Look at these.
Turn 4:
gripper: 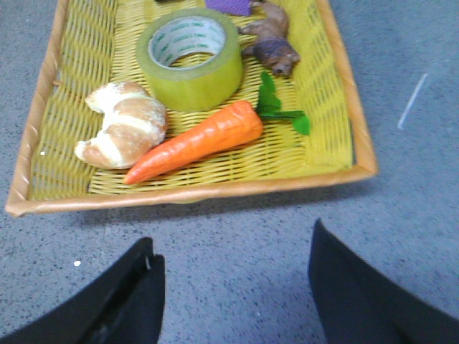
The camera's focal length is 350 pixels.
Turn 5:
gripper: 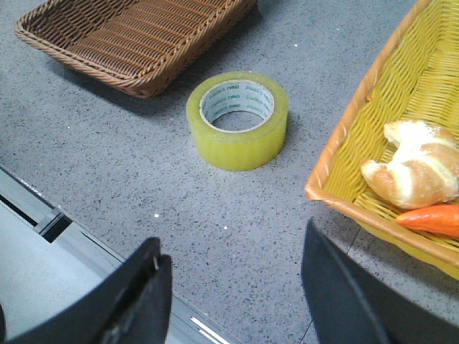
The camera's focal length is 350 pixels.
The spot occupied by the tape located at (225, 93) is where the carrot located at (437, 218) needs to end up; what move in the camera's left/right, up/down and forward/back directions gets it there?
179 mm left, 130 mm up and 120 mm forward.
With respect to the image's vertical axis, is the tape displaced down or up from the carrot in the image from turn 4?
Up.
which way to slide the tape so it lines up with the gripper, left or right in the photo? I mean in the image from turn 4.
Right.
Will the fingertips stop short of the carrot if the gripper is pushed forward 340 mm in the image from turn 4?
Nope.
